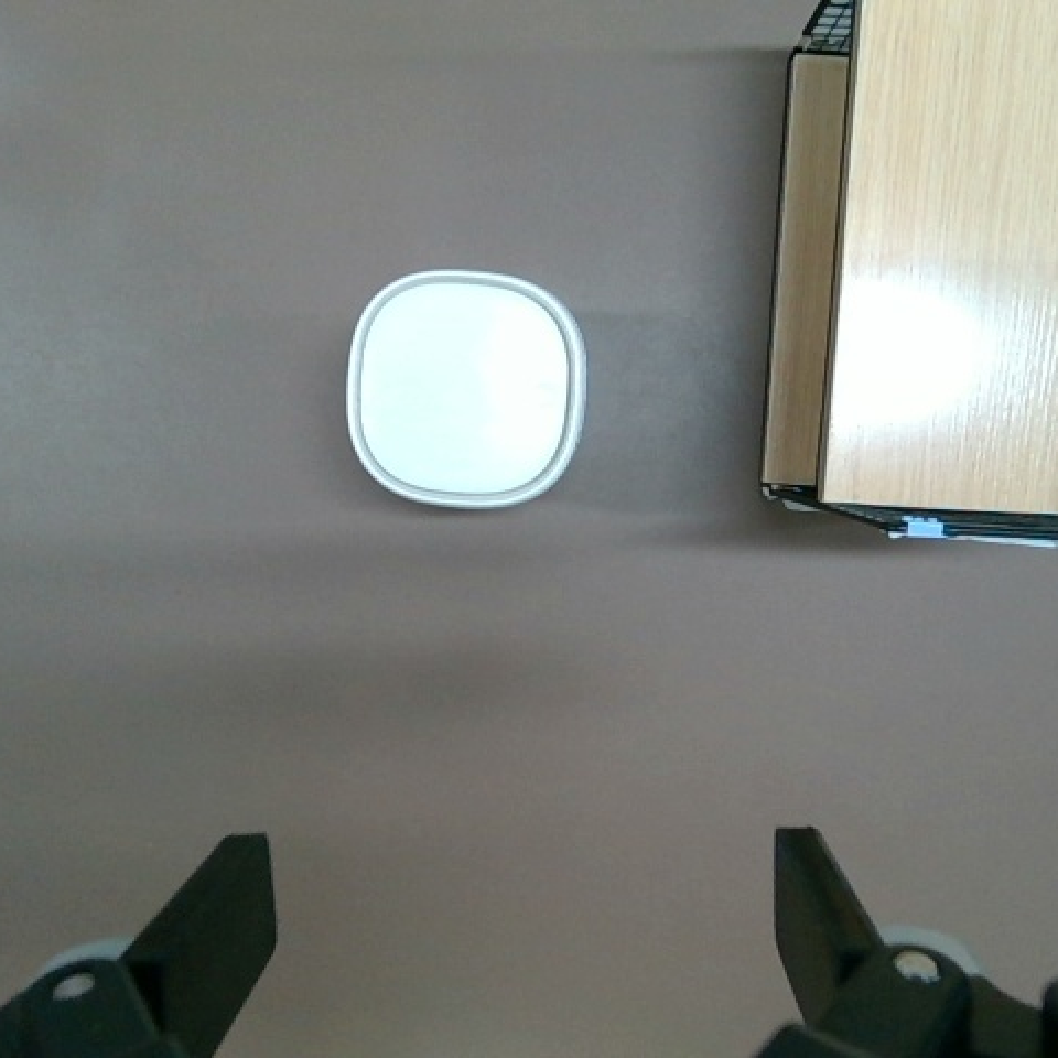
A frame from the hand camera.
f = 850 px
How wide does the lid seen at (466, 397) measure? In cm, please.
12.9 cm
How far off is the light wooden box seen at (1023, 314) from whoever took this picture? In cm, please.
44.4 cm
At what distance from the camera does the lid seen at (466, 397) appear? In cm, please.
46.9 cm
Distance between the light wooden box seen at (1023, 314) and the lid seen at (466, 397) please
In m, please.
0.301 m
